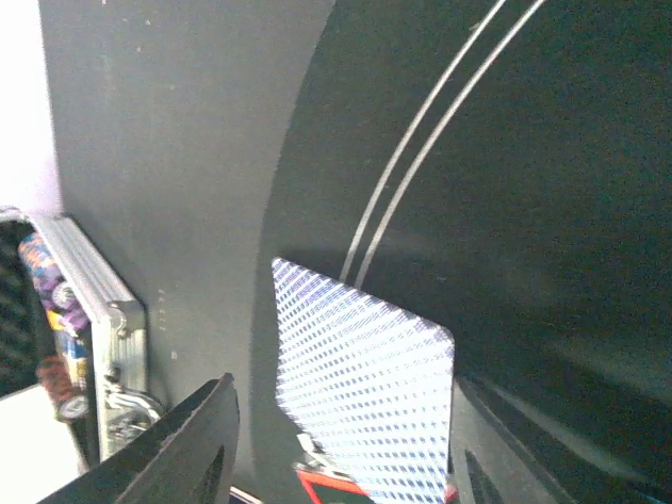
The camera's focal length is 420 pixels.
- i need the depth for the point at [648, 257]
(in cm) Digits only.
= 7.6
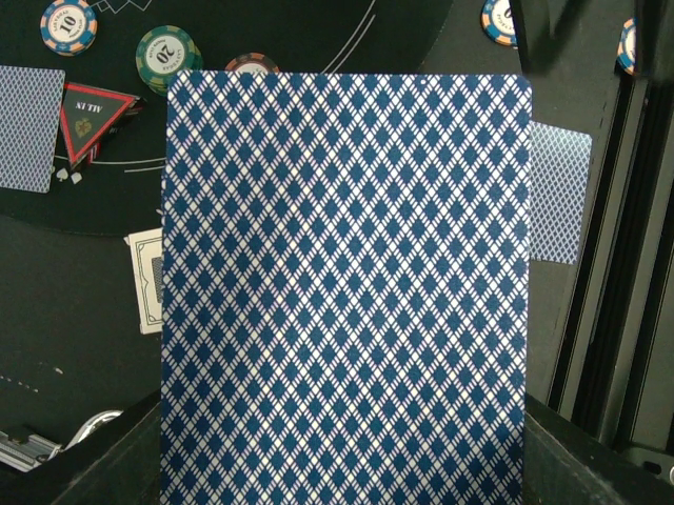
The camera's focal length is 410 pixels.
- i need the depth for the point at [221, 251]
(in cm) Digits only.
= 6.8
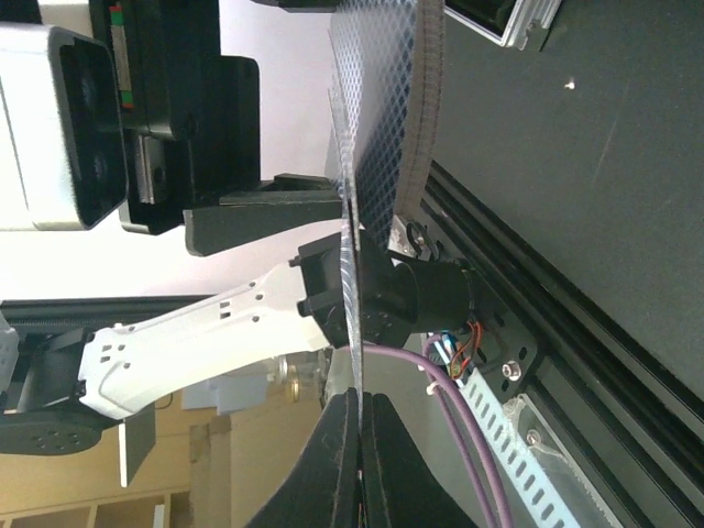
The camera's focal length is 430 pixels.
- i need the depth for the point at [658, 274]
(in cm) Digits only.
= 23.2
